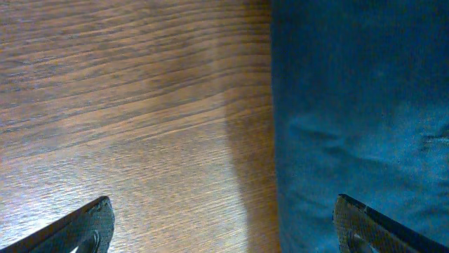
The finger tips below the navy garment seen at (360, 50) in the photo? yes
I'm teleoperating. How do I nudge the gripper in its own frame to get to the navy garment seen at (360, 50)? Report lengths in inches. right: 3.4, up: 2.1 and forward: 3.1
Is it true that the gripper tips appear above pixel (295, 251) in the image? yes
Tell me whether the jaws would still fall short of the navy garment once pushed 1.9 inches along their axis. yes
